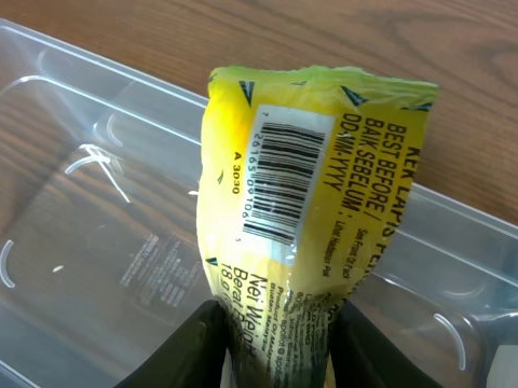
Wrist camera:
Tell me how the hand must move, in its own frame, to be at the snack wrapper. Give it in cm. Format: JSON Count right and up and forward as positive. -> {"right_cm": 0.8, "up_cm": 5.4, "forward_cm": -0.5}
